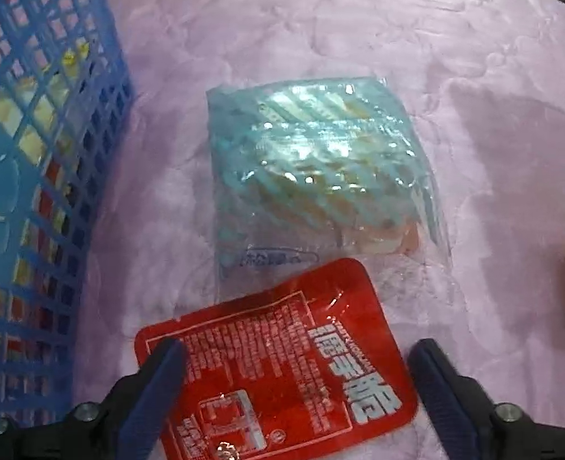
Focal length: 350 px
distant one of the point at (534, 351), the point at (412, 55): The point at (412, 55).
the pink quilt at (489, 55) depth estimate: 6.1 inches.
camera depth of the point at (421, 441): 3.5 inches.
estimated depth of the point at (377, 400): 3.5 inches.
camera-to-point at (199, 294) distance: 4.3 inches.
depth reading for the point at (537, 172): 5.0 inches.
